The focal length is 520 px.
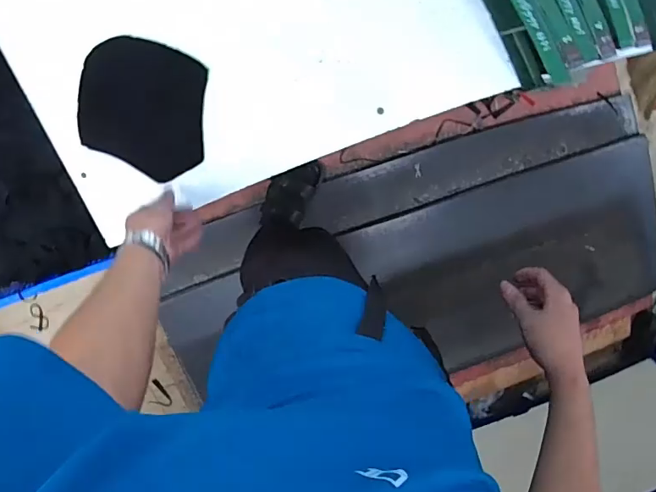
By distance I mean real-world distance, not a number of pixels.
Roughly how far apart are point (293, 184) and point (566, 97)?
2.639 ft

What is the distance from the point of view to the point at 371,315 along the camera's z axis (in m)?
0.507

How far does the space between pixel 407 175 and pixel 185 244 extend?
779 millimetres

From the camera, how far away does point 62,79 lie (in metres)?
0.636

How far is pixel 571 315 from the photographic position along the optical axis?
20.90 inches

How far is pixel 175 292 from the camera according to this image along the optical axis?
1420mm

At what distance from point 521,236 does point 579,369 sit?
101.5 cm

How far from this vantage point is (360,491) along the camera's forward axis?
0.219 meters

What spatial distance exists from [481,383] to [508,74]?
1.161m

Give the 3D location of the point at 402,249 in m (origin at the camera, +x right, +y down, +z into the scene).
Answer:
(0.207, 0.004, 1.435)

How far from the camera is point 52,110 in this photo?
649mm

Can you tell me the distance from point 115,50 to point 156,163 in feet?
0.569

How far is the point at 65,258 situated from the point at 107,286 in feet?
1.960

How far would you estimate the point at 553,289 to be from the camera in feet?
1.819

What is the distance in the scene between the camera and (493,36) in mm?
681

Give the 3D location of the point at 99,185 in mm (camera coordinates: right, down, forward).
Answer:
(-318, -94, 691)

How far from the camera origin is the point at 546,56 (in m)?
0.604

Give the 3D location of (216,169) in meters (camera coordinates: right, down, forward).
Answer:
(-0.149, -0.106, 0.705)
